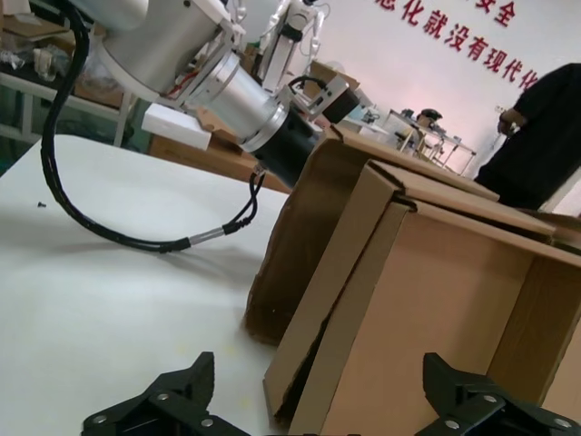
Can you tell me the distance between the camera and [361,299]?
24.2cm

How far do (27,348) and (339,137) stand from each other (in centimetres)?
32.5

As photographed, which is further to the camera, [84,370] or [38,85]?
[38,85]

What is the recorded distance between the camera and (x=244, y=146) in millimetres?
405

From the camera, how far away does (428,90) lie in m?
5.11

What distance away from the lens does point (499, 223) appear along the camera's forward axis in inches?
11.43

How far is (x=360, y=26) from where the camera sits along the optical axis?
4611 millimetres

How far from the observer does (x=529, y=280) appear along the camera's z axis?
0.31 metres

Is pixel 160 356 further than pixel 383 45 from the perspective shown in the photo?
No

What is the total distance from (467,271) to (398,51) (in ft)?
17.16

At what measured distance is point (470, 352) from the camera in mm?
315

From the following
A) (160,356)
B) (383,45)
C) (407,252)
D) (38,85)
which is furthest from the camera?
(383,45)

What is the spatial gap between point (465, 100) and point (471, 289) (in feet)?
18.95

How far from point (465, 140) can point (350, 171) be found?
588.6cm

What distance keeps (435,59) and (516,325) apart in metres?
5.46

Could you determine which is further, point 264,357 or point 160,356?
point 264,357

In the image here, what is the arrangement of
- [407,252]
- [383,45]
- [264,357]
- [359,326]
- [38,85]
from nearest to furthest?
[359,326] → [407,252] → [264,357] → [38,85] → [383,45]

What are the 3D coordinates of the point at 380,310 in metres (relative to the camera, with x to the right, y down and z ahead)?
(0.071, 0.072, 0.284)

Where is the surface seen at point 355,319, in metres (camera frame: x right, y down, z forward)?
(0.043, 0.068, 0.244)

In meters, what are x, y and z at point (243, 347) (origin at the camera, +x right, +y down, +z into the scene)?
(-0.054, 0.142, 0.395)

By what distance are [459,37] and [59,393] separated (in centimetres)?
580.2

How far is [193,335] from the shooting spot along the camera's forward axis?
1.251 feet

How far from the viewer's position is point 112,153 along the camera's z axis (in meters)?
0.63
